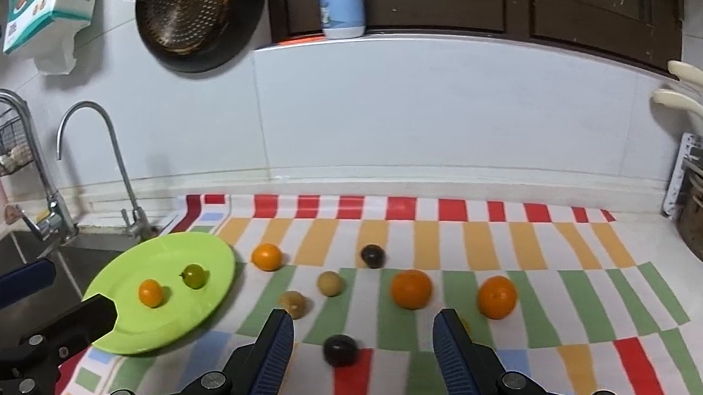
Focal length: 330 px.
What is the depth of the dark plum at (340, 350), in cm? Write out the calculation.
True size ~ 3.0 cm
Edges: (322, 353), (358, 348)
Size in pixels = sqrt((358 - 322)**2 + (353 - 348)**2) = 36 px
Distance from the camera = focal length * true size / size in pixels = 330 * 3.0 / 36 = 27.5 cm
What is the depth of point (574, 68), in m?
0.370
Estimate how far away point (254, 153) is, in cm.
49.4
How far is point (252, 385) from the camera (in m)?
0.075
